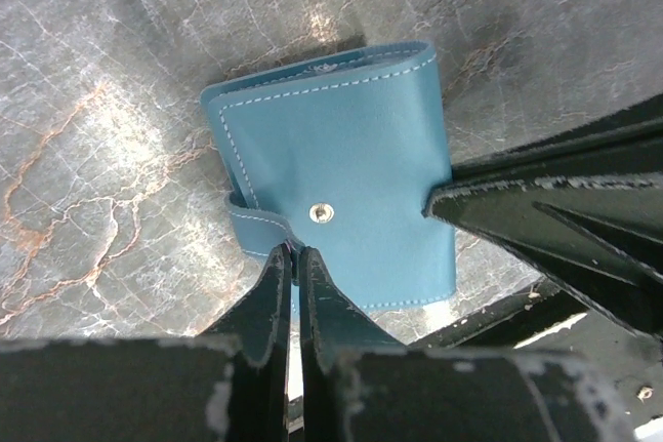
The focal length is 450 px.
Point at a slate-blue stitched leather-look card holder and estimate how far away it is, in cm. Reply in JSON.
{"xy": [327, 123], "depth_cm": 14.0}
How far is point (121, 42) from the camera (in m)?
0.153
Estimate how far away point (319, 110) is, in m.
0.138
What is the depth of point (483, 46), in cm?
17.6
